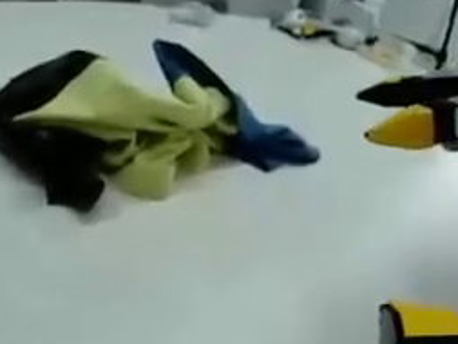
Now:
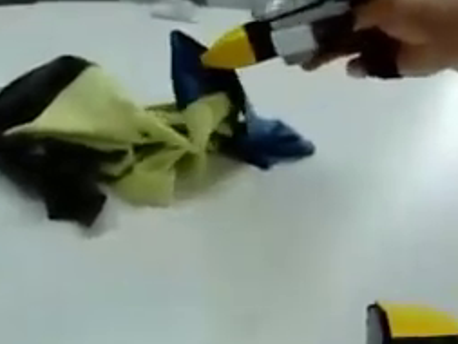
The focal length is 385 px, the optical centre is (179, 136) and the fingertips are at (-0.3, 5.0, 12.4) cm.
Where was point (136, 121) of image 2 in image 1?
[138, 113]
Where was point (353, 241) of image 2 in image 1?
[350, 244]
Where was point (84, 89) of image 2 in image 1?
[90, 80]
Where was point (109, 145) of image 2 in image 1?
[112, 135]
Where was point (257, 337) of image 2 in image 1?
[257, 334]
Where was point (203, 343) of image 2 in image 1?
[200, 335]
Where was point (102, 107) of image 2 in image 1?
[106, 98]
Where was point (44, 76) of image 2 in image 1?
[55, 68]
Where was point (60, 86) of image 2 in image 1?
[69, 77]
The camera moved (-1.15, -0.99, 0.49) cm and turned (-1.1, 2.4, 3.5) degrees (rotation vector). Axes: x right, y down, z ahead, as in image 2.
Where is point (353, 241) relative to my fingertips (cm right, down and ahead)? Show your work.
Same point in image 1: (350, 244)
Lens distortion: large, but it has little effect on this depth
With the camera's turn undone = (350, 244) rotated by (1.1, -2.4, -3.5) degrees = (336, 224)
Shift in x = 336 − 353 = -17 px
Pixels from centre = 336 − 179 = 157 px
Depth = (focal length × move right − pixels from centre × move ahead) ÷ shift = (385 × (-1.15) − 157 × 0.49) ÷ (-17) = (-442.75 − 76.93) ÷ (-17) = -519.68 ÷ (-17) = 30.6 cm
Right of the camera ≈ 15.4 cm
Down from the camera ≈ 9.3 cm
Offset = (right, down, depth) − fingertips = (15.4, 9.3, 30.6) − (-0.3, 5.0, 12.4) = (15.7, 4.3, 18.2) cm
Would closing now pinch that exact spot? no
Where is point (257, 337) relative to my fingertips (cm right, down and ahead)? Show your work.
Same point in image 1: (257, 334)
Lens distortion: too large to triangulate
Depth ≈ 20.6 cm
Right of the camera ≈ 4.7 cm
Down from the camera ≈ 12.1 cm
Offset = (right, down, depth) − fingertips = (4.7, 12.1, 20.6) − (-0.3, 5.0, 12.4) = (5.0, 7.1, 8.2) cm
Would closing now pinch that exact spot? no
